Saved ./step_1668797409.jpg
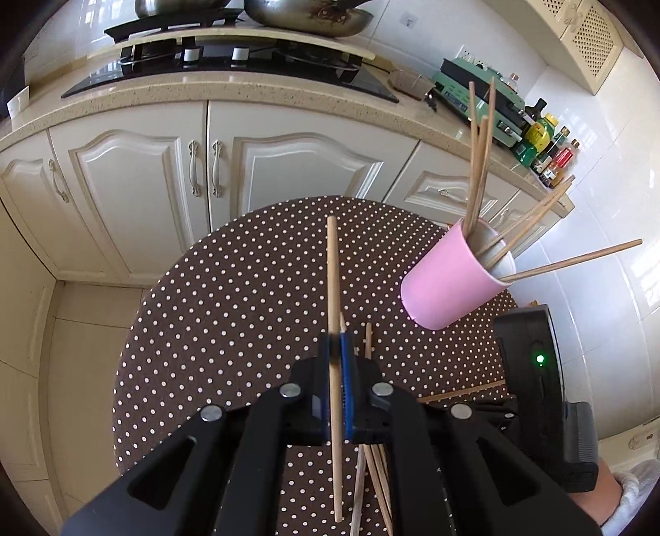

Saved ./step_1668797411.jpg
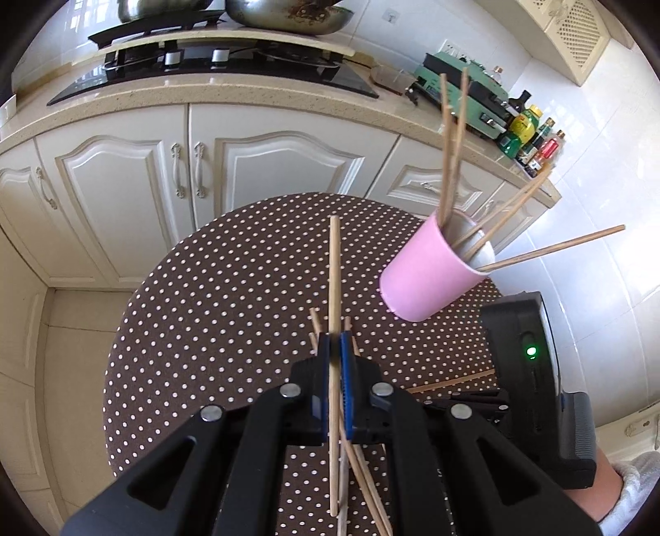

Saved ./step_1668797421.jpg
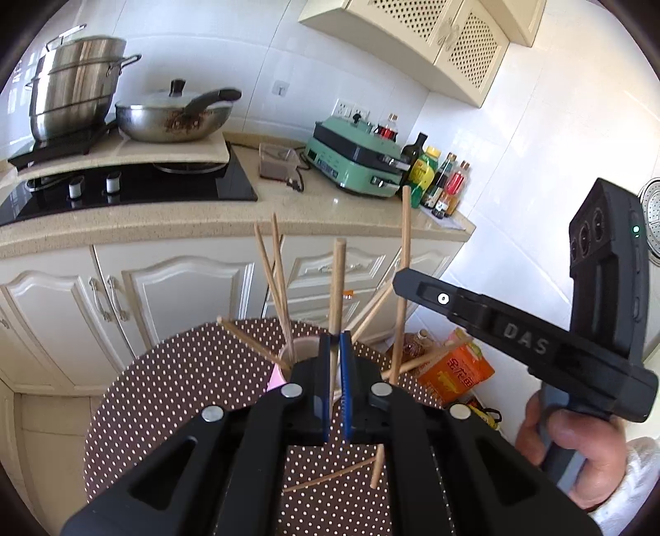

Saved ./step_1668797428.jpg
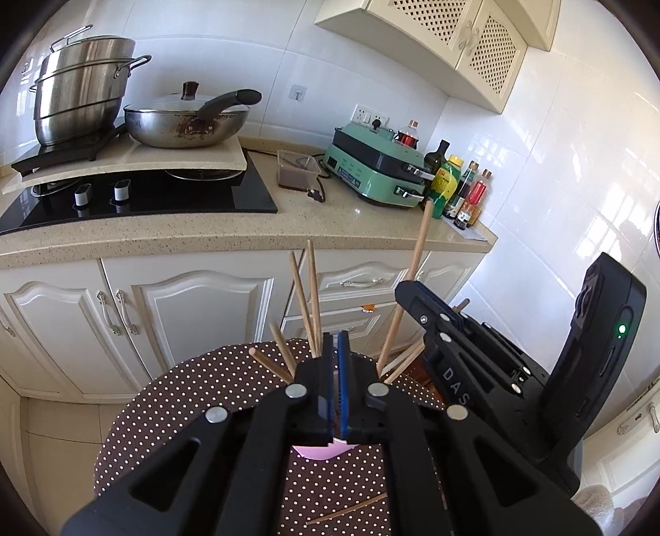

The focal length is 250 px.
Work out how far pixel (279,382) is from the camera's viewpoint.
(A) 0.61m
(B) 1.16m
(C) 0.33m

C

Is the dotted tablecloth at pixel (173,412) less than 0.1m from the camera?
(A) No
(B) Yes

A

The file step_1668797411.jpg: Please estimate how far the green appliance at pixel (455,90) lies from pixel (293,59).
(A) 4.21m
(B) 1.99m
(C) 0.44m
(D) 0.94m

C

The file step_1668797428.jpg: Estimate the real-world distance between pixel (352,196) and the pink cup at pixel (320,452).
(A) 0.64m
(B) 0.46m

A

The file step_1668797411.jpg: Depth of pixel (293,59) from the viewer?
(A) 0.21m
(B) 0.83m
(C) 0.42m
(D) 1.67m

C

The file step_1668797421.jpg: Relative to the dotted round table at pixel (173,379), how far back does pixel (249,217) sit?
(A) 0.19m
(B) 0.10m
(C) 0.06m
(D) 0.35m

A

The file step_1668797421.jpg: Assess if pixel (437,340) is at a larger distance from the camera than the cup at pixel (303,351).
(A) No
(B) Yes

B

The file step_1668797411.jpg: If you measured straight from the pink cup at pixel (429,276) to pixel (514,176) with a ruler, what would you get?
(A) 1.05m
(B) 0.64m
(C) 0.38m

B

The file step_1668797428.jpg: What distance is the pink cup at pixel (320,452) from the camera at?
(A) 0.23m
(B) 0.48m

A

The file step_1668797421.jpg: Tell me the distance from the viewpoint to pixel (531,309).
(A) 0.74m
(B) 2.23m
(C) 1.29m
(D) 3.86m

A

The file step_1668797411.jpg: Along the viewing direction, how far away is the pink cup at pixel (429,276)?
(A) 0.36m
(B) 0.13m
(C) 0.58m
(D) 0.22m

D

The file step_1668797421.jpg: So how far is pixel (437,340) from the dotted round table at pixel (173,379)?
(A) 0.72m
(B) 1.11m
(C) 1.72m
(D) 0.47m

B

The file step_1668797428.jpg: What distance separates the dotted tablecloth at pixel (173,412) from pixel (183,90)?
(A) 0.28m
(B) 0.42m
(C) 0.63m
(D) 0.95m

C

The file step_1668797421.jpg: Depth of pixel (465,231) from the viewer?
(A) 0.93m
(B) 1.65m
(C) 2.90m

A

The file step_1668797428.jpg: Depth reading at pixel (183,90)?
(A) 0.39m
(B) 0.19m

A

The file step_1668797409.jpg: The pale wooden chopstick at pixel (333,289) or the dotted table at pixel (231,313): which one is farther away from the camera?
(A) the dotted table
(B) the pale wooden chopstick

A

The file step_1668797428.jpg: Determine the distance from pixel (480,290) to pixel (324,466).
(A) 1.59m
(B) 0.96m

B

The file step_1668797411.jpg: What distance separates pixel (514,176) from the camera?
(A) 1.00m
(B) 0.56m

B

